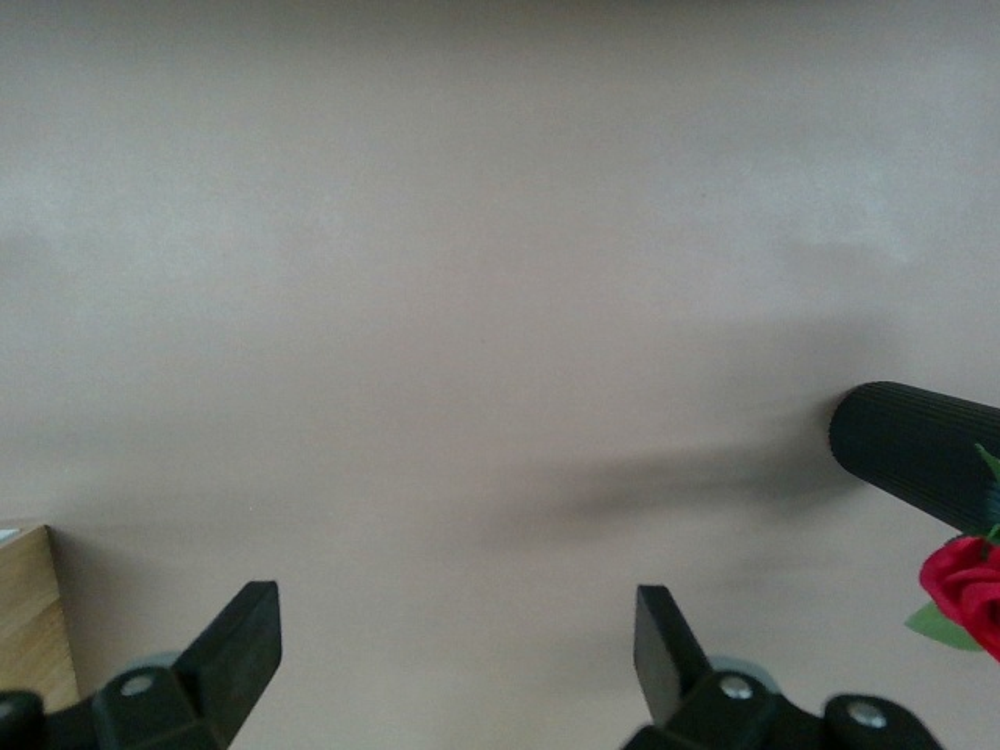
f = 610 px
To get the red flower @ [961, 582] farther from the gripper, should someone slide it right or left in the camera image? Right.
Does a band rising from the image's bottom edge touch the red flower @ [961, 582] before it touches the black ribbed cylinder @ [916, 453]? Yes.
